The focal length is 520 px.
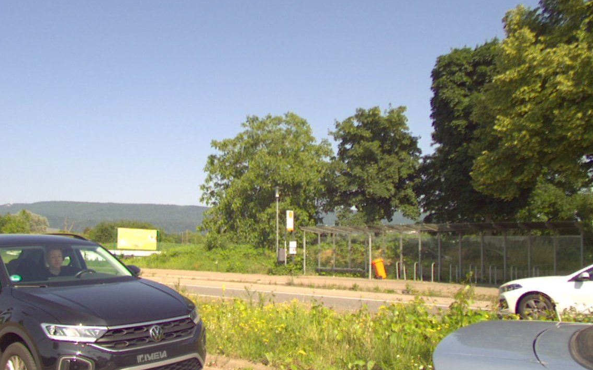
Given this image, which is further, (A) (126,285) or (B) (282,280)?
(B) (282,280)

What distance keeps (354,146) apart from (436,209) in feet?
24.1

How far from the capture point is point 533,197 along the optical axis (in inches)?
1217

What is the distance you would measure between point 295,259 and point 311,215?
718cm

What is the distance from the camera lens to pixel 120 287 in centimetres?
480

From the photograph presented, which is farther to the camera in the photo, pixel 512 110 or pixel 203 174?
pixel 203 174

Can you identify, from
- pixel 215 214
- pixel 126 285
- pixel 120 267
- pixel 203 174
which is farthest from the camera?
pixel 203 174

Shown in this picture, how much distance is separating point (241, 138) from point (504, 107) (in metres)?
18.1

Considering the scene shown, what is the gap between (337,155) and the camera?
117ft

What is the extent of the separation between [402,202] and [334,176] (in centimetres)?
449

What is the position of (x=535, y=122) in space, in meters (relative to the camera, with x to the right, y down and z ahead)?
(8.38, -2.09, 19.86)

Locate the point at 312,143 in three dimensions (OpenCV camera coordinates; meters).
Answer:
(1.04, -2.84, 37.98)

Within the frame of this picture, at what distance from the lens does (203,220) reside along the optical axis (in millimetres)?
35982

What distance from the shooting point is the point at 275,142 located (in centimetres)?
3512

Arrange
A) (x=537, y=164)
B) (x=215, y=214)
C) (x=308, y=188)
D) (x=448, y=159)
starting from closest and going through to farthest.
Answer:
(x=537, y=164), (x=448, y=159), (x=308, y=188), (x=215, y=214)

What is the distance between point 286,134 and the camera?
3811 cm

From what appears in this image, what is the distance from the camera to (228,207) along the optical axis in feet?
114

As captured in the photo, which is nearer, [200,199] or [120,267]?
[120,267]

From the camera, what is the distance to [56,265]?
18.6 ft

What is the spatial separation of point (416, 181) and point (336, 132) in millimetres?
5695

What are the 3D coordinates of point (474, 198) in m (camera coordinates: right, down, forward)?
(9.71, 0.81, 30.10)

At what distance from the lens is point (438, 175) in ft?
121

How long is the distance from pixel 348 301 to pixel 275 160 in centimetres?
1756
